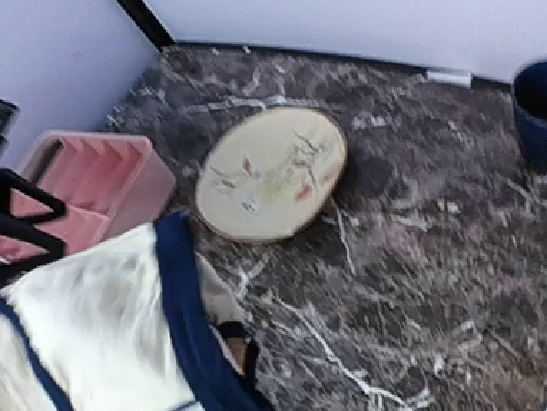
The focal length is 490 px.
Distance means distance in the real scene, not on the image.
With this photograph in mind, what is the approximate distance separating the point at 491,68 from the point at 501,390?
381mm

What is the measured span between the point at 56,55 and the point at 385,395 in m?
0.787

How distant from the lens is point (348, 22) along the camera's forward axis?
64.4cm

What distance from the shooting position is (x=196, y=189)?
2.183 ft

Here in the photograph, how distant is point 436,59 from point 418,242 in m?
0.266

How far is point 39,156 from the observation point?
768mm

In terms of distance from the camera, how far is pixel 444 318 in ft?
1.423

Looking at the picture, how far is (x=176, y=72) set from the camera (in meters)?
0.854

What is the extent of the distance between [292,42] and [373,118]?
0.772 feet

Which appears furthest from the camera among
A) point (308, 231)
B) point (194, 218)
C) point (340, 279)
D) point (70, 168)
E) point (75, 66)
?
point (75, 66)

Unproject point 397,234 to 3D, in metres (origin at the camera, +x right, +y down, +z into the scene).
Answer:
(0.130, 0.029, 0.503)

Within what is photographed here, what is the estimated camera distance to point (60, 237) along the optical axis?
0.658 metres

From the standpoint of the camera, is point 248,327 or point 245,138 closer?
point 248,327

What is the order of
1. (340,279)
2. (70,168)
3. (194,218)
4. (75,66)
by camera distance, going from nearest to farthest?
(340,279)
(194,218)
(70,168)
(75,66)

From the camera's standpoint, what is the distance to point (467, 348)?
40.9 cm

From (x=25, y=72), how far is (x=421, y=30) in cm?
66.2

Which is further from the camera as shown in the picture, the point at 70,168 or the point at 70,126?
the point at 70,126

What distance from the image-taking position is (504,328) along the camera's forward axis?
40.3 centimetres

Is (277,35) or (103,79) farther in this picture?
(103,79)

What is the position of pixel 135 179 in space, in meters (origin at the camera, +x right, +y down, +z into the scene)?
(-0.175, -0.034, 0.607)

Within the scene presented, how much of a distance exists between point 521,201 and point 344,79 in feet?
0.992

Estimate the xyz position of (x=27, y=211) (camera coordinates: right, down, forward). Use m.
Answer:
(-0.250, 0.004, 0.458)

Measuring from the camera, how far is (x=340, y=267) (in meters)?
0.511
